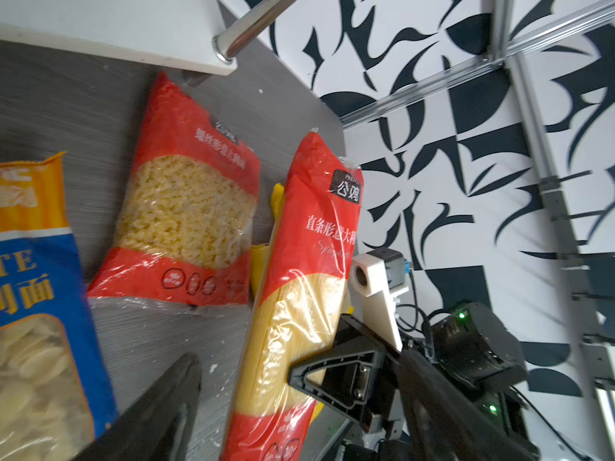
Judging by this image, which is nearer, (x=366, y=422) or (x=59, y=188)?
(x=59, y=188)

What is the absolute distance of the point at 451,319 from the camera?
0.866 feet

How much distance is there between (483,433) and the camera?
0.062 m

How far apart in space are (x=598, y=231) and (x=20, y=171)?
0.889 meters

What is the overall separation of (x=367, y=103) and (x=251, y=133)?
20.93 inches

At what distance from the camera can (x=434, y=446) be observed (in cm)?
8.2

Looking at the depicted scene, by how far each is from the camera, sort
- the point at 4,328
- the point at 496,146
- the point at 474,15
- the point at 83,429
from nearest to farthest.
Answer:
the point at 4,328, the point at 83,429, the point at 474,15, the point at 496,146

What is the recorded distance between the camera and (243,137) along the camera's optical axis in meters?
0.410

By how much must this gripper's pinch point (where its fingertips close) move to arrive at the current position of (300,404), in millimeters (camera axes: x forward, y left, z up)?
(110, 1, -80)

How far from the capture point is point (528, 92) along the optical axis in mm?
625

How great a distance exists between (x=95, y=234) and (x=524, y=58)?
3.017 feet

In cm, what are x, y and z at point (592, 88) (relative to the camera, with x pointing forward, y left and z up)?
(58.1, -61.8, 29.0)

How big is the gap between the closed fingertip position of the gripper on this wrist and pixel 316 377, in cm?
13.0

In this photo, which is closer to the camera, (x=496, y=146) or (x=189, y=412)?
(x=189, y=412)

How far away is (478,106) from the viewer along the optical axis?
699 millimetres

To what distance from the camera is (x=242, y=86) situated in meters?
0.426

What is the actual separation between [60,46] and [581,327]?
89.1 cm

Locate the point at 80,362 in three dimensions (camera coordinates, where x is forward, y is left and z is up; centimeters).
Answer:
(16.9, 15.3, -8.3)

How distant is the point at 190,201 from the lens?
0.264 metres

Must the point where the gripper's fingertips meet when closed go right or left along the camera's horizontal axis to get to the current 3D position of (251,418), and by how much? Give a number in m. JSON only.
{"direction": "left", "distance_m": 0.036}

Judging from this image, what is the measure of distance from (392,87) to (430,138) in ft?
0.583

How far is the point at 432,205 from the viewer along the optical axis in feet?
2.439

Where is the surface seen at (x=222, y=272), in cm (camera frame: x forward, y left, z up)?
(30.1, 10.1, -4.5)

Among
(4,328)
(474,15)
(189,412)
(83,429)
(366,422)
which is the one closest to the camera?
(189,412)

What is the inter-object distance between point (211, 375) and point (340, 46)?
2.153 ft

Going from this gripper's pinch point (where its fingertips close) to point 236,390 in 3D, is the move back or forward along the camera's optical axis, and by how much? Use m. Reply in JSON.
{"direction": "forward", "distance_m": 0.095}

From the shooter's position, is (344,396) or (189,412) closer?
(189,412)
